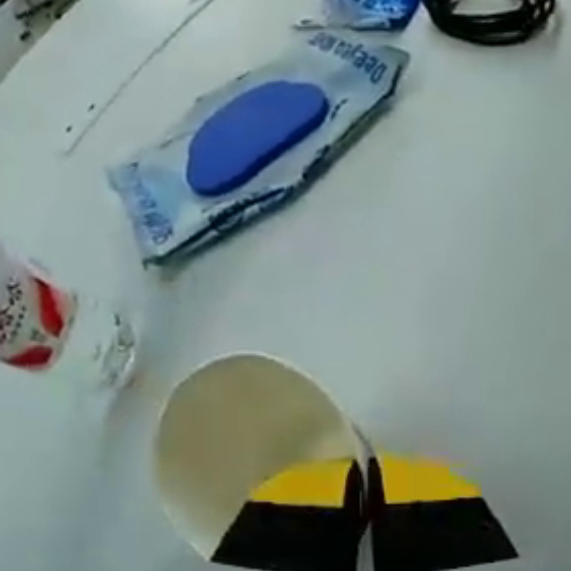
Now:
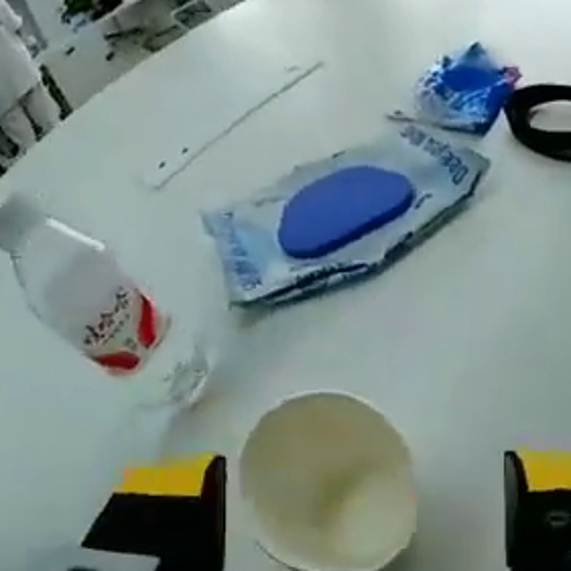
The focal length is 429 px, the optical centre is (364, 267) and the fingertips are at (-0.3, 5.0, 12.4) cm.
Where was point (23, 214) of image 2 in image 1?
out of view
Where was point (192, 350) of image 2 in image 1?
[113, 323]
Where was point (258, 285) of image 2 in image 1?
[170, 236]
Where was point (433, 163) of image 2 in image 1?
[347, 67]
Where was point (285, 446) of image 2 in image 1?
[206, 420]
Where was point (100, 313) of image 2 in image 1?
out of view
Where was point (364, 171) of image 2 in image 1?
[273, 88]
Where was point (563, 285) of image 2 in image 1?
[509, 180]
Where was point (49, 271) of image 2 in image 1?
out of view
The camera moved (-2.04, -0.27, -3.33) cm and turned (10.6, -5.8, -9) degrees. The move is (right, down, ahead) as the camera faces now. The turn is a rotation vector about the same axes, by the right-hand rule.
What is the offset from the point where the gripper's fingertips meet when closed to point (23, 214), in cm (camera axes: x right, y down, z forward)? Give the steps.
Match in image 1: out of view, so can't triangulate
Estimated depth ≈ 14.3 cm
Right of the camera ≈ -15.0 cm
Down from the camera ≈ -2.3 cm
From the fingertips = (right, down, depth) − fingertips = (-15.0, -2.3, 14.3) − (-0.3, 5.0, 12.4) = (-14.7, -7.3, 1.9) cm
Is that point where the fingertips would close? no
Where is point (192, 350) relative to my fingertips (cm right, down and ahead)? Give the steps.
Match in image 1: (113, 323)
Lens distortion: too large to triangulate
Estimated depth ≈ 25.1 cm
Right of the camera ≈ -10.8 cm
Down from the camera ≈ 5.2 cm
From the fingertips = (right, down, depth) − fingertips = (-10.8, 5.2, 25.1) − (-0.3, 5.0, 12.4) = (-10.5, 0.2, 12.7) cm
Is that point where the fingertips would close? no
